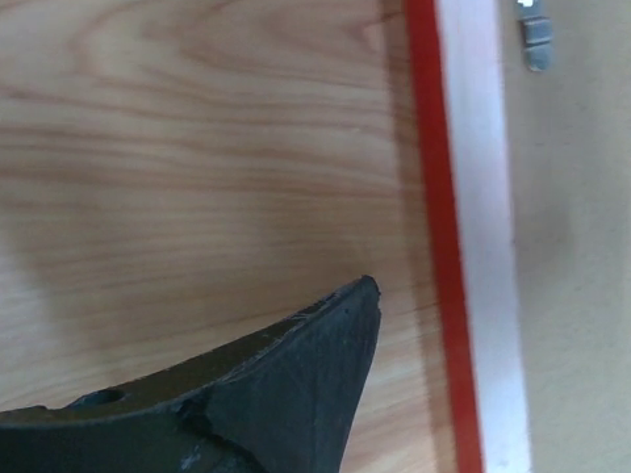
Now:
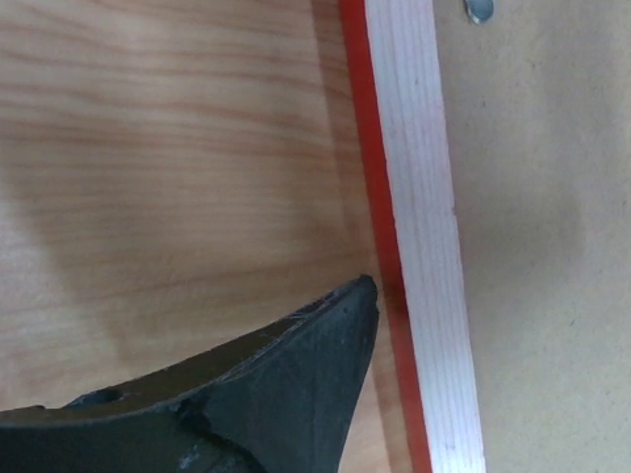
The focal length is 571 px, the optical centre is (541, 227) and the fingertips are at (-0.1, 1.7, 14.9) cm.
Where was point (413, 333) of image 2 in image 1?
[472, 356]
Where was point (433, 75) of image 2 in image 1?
[497, 121]
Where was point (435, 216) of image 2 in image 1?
[496, 248]
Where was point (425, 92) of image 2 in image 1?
[490, 136]
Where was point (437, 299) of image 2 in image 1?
[495, 325]
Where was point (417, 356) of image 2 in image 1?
[475, 379]
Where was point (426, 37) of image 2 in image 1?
[493, 87]
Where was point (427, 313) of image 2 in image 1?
[486, 338]
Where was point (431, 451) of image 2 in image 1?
[485, 469]
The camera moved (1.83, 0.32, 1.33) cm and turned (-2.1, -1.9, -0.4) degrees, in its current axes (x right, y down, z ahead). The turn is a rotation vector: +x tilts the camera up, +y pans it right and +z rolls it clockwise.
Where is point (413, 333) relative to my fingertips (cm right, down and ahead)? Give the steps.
Same point in image 1: (472, 356)
Lens distortion: small
Corrected for the turn = (472, 356) rotated by (2.1, 1.9, 0.4) degrees = (491, 333)
Parallax in x = 491 - 413 = 78 px
Pixels from centre = 491 - 541 = -50 px
Depth = (focal length * move right - pixels from centre * move ahead) / parallax = (571 * 1.83 - (-50) * 1.33) / 78 = (1044.93 - (-66.5)) / 78 = 1111.43 / 78 = 14.2 cm
Right of the camera = (x - centre x) * depth / focal length = (413 - 541) * 14.2 / 571 = -3.2 cm
Down from the camera = (y - centre y) * depth / focal length = (333 - 227) * 14.2 / 571 = 2.6 cm
Offset = (right, down, depth) - fingertips = (-3.2, 2.6, 14.2) - (-0.1, 1.7, 14.9) = (-3.1, 0.9, -0.7) cm
Is that point where the fingertips would close? maybe
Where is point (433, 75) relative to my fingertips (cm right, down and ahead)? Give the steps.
Same point in image 1: (497, 121)
Lens distortion: small
Corrected for the turn = (497, 121) rotated by (2.1, 1.9, 0.4) degrees = (517, 99)
Parallax in x = 517 - 433 = 84 px
Pixels from centre = 517 - 541 = -24 px
Depth = (focal length * move right - pixels from centre * move ahead) / parallax = (571 * 1.83 - (-24) * 1.33) / 84 = (1044.93 - (-31.92)) / 84 = 1076.85 / 84 = 12.8 cm
Right of the camera = (x - centre x) * depth / focal length = (433 - 541) * 12.8 / 571 = -2.4 cm
Down from the camera = (y - centre y) * depth / focal length = (75 - 227) * 12.8 / 571 = -3.4 cm
Offset = (right, down, depth) - fingertips = (-2.4, -3.4, 12.8) - (-0.1, 1.7, 14.9) = (-2.3, -5.1, -2.1) cm
Is that point where the fingertips would close? no
